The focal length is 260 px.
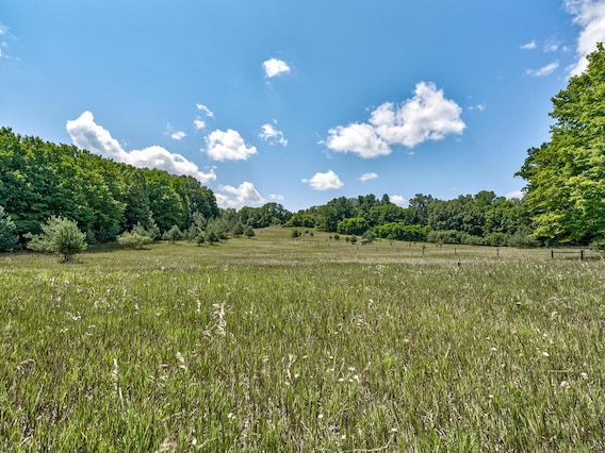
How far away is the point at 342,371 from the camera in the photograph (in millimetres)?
2829

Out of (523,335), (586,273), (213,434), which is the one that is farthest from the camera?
(586,273)

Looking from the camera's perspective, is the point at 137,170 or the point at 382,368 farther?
the point at 137,170

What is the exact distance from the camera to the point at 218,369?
2892 millimetres

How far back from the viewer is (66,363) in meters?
2.93

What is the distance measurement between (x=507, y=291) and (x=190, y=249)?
50614 millimetres

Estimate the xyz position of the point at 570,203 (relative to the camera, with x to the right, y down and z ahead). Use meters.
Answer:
(23.19, -1.97, 22.99)

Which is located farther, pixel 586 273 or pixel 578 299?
pixel 586 273

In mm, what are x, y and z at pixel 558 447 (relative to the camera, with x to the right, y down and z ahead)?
(1643, 1419, 1701)

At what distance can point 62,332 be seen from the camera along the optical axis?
395cm

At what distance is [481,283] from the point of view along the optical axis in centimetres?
853

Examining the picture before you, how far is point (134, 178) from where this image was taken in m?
66.0

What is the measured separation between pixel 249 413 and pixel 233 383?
1.57 ft

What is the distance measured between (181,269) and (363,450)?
15.3 meters

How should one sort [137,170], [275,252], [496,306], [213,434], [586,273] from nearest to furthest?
1. [213,434]
2. [496,306]
3. [586,273]
4. [275,252]
5. [137,170]

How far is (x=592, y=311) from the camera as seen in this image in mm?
4831

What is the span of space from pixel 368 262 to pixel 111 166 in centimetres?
6364

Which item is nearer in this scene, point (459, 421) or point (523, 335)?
point (459, 421)

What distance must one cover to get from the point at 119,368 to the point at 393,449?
273 centimetres

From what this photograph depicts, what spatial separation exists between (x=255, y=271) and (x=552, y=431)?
12.9 metres

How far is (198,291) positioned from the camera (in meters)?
7.53

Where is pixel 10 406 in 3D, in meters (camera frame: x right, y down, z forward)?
(-2.34, 1.45, 2.07)

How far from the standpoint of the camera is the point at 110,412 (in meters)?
2.02
